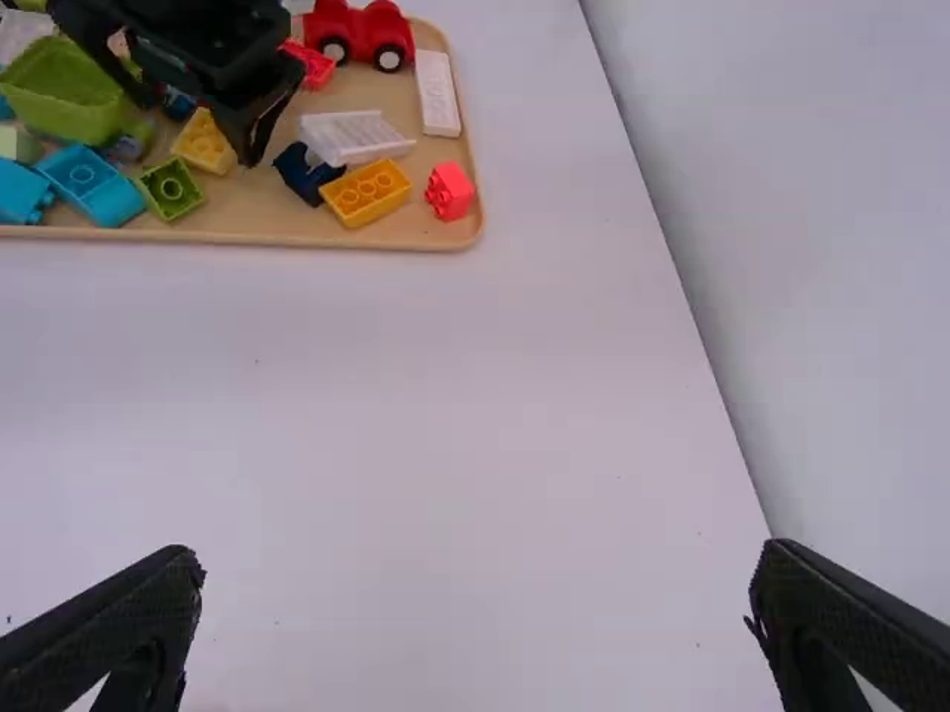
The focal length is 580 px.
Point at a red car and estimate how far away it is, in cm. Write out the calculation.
Pixel: (374, 36)
Edge pixels: (305, 36), (411, 36)
Span in pixels = 411 - 305 = 106 px
Real span ≈ 9.2 cm
Distance from the camera = focal length · real span / span in pixels = 580 · 9.2 / 106 = 50.3 cm
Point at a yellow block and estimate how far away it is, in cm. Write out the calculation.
Pixel: (371, 192)
Edge pixels: (333, 210), (404, 175)
Span in pixels = √((404 - 333)² + (210 - 175)²) = 79 px
Real span ≈ 6.2 cm
Distance from the camera = focal length · real span / span in pixels = 580 · 6.2 / 79 = 45.5 cm
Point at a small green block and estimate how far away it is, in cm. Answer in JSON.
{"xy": [172, 193], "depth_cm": 39.3}
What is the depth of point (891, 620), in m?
0.065
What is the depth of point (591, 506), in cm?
39.5
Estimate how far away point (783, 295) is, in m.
0.441
